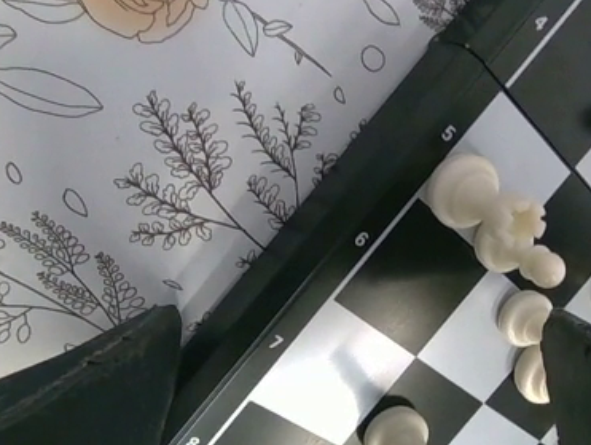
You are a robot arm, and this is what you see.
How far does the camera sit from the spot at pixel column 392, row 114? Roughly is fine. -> Roughly 14 centimetres.
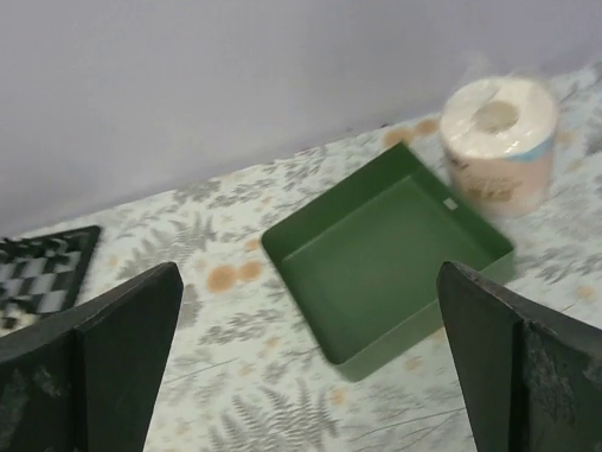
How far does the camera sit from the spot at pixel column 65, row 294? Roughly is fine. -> Roughly 65 centimetres.
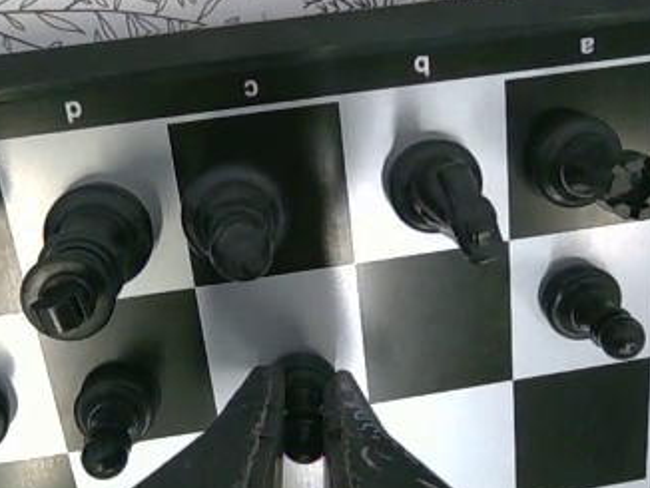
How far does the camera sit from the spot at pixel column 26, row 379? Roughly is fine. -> Roughly 15 centimetres.
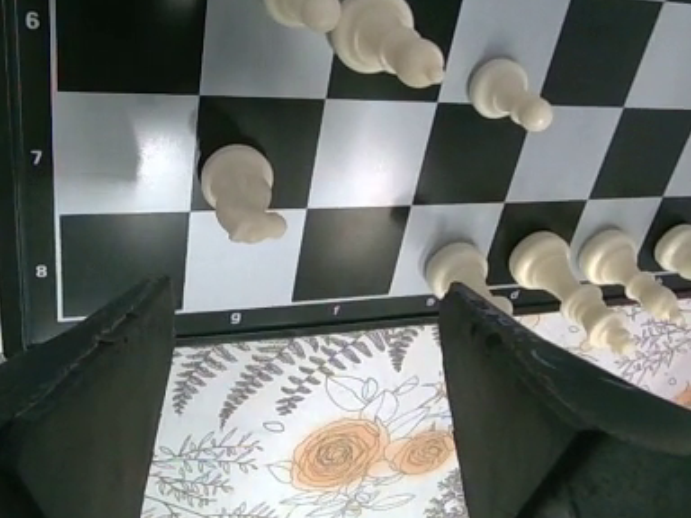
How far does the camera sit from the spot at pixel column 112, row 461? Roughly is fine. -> Roughly 10 centimetres.
